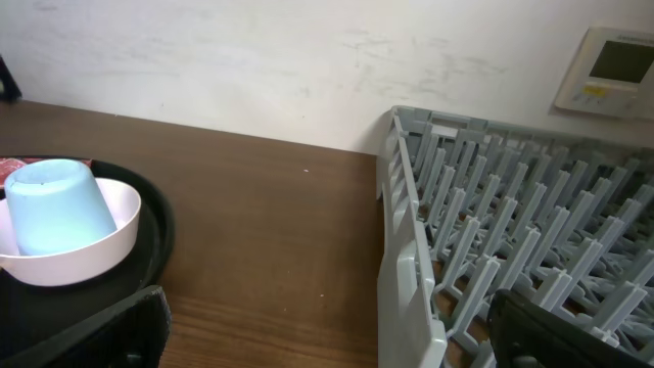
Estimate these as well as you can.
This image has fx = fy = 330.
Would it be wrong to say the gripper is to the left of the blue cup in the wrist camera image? yes
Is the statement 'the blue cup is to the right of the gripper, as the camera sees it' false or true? false
